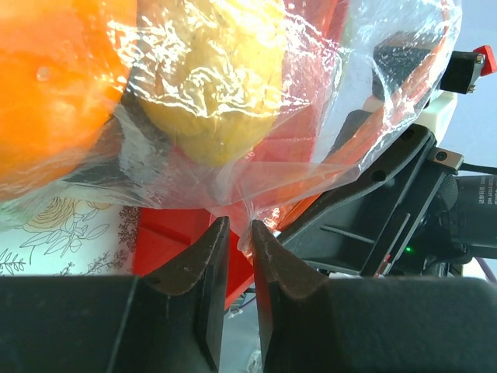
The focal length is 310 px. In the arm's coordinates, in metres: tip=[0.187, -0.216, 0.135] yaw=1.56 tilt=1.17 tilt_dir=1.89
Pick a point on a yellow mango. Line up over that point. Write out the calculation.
Yellow mango: pixel (207, 81)
Going straight down, the gripper lands at: (239, 226)
Offset right in the image ≈ -0.020 m
Offset up in the image ≈ 0.073 m
Image right, in the arm's axes = (cos(yaw), sin(yaw)) = (cos(1.56), sin(1.56)) = (0.011, 1.000)
Image up, in the arm's axes = (-sin(yaw), cos(yaw)) = (-1.000, 0.011)
Move = offset right · image right + offset up · image up = -0.020 · (0.011, 1.000) + 0.073 · (-1.000, 0.011) = (-0.073, -0.019) m
Goal = tip + move = (0.187, -0.216) + (-0.073, -0.019) = (0.114, -0.235) m
Distance to move = √((-0.073)² + (-0.019)²) = 0.075 m
Already lined up (within 0.02 m)? 0.075 ≥ 0.02, so no
